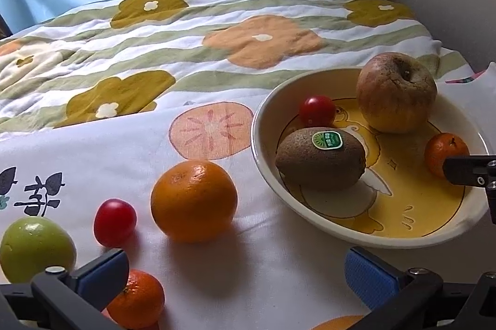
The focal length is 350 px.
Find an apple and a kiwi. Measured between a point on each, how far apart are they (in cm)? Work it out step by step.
Apple: at (396, 90), depth ≈ 24.4 cm
Kiwi: at (318, 158), depth ≈ 23.0 cm
Gap in the image plane ≈ 8.7 cm
Depth gap = 24.4 - 23.0 = 1.4 cm
Straight-line distance = sqrt(gap in the image plane^2 + depth gap^2) = sqrt(8.7^2 + 1.4^2) = 8.8 cm
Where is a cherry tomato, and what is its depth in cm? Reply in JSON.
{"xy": [116, 215], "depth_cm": 23.3}
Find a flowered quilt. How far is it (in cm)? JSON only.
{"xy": [173, 47], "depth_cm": 81.8}
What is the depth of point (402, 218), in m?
0.23
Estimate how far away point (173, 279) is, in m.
0.22
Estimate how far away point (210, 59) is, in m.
0.76
